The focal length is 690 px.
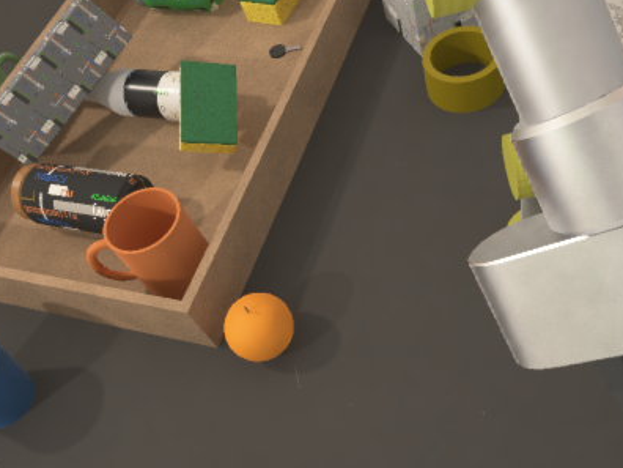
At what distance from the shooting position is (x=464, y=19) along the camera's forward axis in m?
0.860

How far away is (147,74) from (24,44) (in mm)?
334

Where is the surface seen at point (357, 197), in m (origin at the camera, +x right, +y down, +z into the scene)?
(0.053, -0.040, 0.774)

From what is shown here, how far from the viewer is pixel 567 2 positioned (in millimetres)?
226

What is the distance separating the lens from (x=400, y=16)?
0.877m

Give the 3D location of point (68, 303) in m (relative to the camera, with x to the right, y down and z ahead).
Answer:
(-0.250, 0.072, 0.746)

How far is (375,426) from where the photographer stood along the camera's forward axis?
61.9 cm

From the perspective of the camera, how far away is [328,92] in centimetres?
87.8

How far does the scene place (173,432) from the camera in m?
0.671

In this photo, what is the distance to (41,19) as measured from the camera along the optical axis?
1145mm

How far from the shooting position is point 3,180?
0.942 metres

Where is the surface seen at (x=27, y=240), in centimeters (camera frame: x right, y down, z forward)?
(-33.7, 0.8, 86.8)

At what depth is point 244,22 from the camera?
1.004 metres
